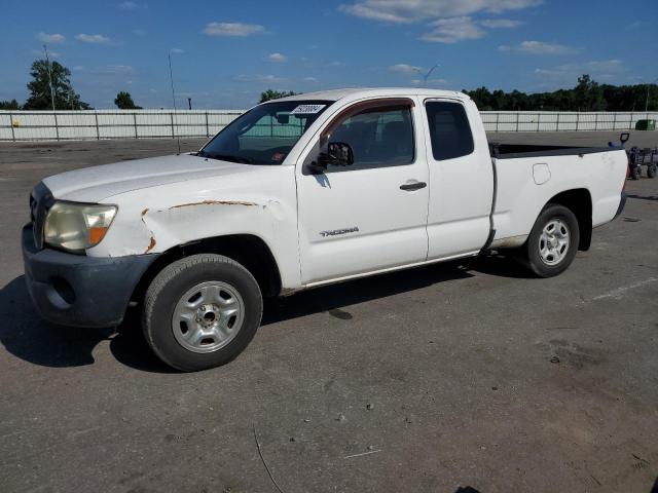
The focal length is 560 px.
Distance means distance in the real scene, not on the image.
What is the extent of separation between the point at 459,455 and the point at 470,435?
0.20 meters

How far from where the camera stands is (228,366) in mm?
3814

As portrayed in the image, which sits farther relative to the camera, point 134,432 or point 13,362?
point 13,362

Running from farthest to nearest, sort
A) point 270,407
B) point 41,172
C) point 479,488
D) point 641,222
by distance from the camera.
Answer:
1. point 41,172
2. point 641,222
3. point 270,407
4. point 479,488

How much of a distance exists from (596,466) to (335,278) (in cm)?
214

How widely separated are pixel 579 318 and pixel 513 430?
78.7 inches

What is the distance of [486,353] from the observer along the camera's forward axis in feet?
13.1

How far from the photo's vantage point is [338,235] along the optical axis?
415cm

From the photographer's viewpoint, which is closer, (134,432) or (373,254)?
(134,432)

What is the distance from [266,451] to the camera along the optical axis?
2.85 metres

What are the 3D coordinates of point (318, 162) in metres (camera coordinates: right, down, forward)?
(-0.08, -0.60, 3.98)

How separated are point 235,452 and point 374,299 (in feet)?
8.35

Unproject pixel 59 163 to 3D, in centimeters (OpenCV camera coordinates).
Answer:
(-992, -304, 2055)

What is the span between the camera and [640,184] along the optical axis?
13.8 metres

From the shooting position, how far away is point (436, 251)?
4.74 metres

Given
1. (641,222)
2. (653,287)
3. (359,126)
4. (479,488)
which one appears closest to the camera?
(479,488)

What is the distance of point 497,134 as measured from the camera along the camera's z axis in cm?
5053

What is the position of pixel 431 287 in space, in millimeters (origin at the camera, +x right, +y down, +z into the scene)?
(1010, 401, 5523)

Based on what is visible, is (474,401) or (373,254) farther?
(373,254)

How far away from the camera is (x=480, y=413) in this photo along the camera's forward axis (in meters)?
3.21

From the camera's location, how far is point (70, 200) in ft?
11.1

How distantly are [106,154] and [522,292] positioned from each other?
24.2 metres

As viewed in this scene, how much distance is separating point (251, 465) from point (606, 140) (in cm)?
4171
